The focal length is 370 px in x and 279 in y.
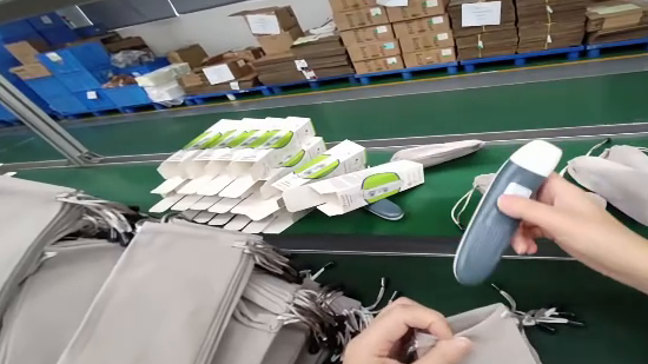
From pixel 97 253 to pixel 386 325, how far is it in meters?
0.252

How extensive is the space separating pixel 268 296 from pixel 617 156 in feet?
1.712

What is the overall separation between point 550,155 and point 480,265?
0.131 metres

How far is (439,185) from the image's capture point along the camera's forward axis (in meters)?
0.631

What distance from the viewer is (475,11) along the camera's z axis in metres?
2.740

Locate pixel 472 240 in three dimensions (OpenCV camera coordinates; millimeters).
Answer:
(115, 61, 274)

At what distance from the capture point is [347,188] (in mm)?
555

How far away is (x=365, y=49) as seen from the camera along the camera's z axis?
332.0cm

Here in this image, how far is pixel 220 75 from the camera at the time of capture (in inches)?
170.88

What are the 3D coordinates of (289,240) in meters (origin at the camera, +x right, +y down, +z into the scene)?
(-0.048, 0.121, 0.620)

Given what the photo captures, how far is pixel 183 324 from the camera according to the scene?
32.0 centimetres

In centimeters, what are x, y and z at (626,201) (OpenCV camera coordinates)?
(37.6, 3.4, 39.7)

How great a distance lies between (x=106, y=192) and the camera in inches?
55.91

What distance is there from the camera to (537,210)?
25.1cm

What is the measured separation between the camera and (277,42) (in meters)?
3.775
